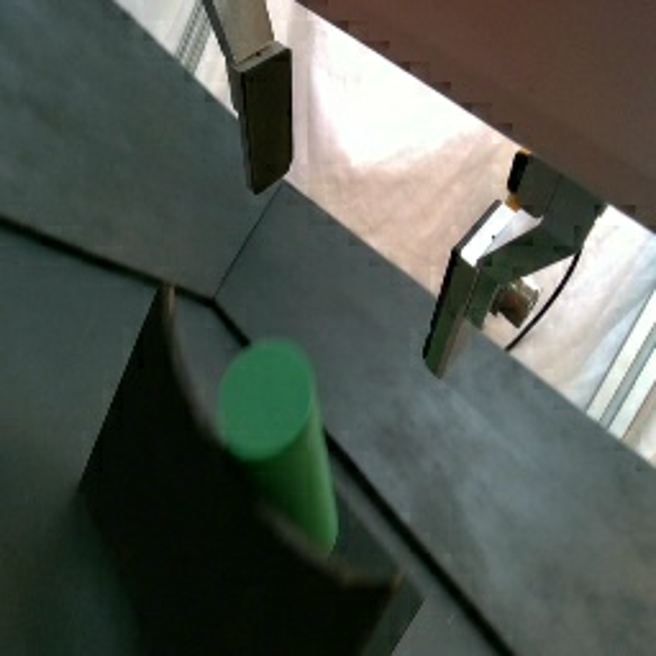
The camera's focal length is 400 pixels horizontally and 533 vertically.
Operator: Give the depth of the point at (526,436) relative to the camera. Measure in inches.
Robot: 14.5 in
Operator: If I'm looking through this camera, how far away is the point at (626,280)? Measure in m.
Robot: 0.463 m
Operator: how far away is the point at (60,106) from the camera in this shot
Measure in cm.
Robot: 33.4 cm
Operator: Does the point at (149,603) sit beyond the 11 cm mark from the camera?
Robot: Yes
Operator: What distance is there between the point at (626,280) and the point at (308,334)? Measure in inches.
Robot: 14.7 in
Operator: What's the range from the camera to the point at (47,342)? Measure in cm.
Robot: 22.7 cm
